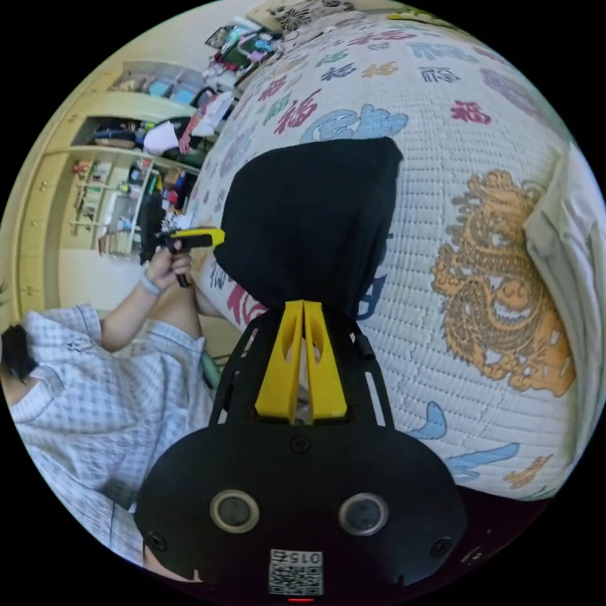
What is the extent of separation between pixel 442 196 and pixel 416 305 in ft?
0.311

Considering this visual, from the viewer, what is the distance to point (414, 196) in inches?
4.59

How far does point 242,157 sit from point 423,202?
0.438m

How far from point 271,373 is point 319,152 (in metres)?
0.231

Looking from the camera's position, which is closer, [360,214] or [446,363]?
[446,363]

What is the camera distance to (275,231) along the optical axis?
207 millimetres

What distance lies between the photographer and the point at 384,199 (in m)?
0.127

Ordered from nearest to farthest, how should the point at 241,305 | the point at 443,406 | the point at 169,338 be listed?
the point at 443,406 < the point at 241,305 < the point at 169,338

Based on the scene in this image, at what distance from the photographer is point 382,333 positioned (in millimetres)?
138

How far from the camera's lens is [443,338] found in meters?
0.105

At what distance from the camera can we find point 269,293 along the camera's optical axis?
0.727 feet

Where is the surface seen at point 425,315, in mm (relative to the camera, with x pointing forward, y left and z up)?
(116, -94, -6)

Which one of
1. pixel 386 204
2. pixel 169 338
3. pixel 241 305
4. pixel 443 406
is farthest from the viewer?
pixel 169 338

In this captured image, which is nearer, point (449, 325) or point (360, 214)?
point (449, 325)

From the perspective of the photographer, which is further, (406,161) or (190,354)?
(190,354)

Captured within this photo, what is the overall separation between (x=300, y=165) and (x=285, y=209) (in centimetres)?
6.2

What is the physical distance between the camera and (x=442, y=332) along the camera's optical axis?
0.349 feet

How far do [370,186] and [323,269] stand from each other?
9.3 cm

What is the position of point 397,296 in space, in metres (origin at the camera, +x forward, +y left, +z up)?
(0.132, -0.078, 0.009)

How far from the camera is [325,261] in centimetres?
16.9

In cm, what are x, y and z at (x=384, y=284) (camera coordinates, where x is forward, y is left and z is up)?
(13.9, -7.0, 2.0)

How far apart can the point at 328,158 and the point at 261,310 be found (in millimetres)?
214

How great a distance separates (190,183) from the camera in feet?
5.503
